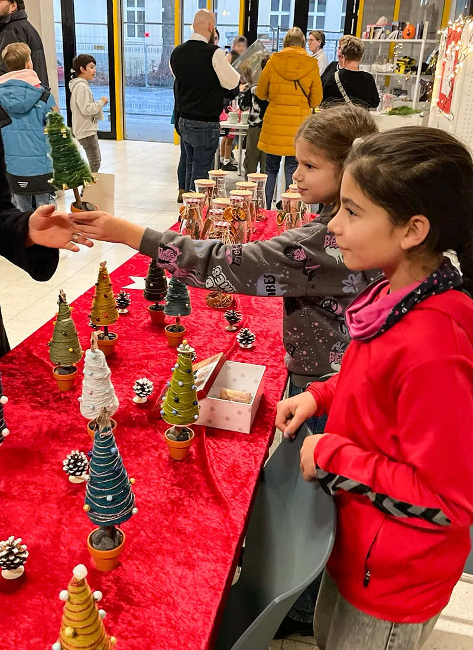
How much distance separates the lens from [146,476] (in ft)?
4.06

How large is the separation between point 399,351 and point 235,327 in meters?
1.13

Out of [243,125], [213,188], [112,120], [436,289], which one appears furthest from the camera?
[112,120]

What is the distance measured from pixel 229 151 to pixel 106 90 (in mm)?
4836

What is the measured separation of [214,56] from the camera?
521 cm

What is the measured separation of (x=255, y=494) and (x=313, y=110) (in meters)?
5.13

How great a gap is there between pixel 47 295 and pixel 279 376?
9.06 feet

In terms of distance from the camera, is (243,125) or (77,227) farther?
(243,125)

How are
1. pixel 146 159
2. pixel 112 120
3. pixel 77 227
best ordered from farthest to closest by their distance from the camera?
pixel 112 120 > pixel 146 159 > pixel 77 227

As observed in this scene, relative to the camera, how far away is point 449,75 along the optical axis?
5586 millimetres

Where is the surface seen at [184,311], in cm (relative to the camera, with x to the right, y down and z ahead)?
(-17, -4, 183)

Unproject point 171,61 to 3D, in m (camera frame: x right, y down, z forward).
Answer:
(-0.62, -2.52, 5.41)

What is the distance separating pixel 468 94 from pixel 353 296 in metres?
4.36

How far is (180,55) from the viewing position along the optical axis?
17.3 ft

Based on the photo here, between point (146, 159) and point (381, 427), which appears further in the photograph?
point (146, 159)

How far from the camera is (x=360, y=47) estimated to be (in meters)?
5.50

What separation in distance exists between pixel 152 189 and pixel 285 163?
2.16 m

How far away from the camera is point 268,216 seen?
3.36m

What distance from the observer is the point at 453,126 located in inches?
206

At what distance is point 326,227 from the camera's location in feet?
4.66

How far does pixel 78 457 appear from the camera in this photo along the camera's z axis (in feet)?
4.07

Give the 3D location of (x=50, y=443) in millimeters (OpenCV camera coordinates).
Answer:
(-438, 279, 1332)

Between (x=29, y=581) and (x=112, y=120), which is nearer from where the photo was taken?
(x=29, y=581)
